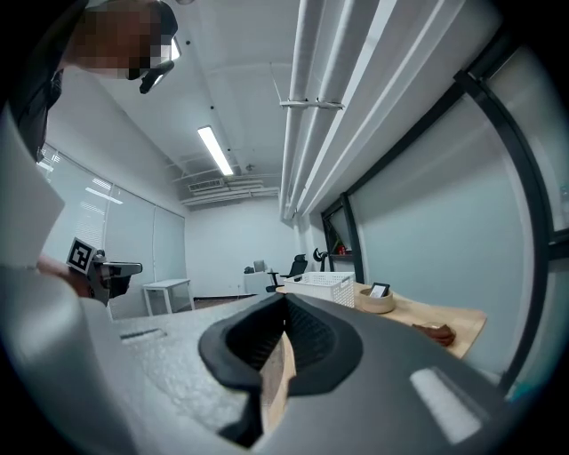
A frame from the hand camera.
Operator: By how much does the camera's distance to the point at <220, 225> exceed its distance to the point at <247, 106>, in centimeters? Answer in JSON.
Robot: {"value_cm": 196}
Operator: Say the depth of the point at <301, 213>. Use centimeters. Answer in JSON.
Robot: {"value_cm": 332}
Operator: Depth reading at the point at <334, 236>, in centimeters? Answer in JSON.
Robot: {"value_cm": 258}
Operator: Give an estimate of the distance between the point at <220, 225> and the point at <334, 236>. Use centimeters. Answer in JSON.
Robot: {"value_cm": 302}
